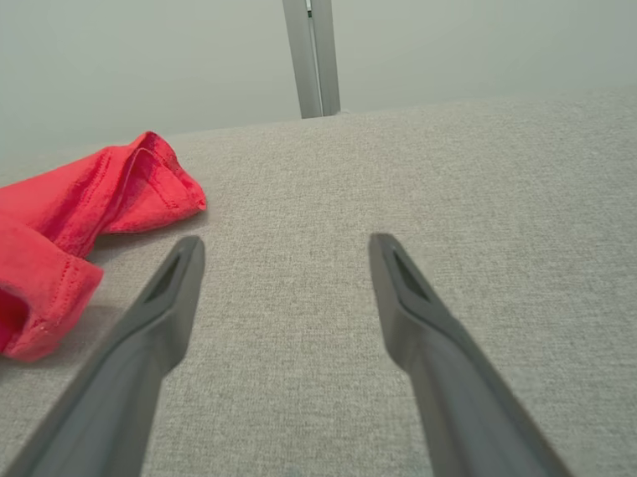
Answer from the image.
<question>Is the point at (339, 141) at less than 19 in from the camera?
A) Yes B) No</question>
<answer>A) Yes</answer>
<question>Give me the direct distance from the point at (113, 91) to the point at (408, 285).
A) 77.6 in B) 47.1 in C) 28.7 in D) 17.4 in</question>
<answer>C) 28.7 in</answer>
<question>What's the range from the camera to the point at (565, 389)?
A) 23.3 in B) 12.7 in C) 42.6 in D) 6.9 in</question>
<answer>D) 6.9 in</answer>
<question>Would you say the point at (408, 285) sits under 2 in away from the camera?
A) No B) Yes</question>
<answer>A) No</answer>
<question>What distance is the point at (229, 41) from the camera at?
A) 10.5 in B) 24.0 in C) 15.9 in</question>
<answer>B) 24.0 in</answer>
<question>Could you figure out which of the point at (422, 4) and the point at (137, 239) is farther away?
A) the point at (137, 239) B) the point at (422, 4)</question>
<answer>B) the point at (422, 4)</answer>
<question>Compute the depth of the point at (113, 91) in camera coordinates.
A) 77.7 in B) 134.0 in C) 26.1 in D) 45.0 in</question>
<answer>C) 26.1 in</answer>
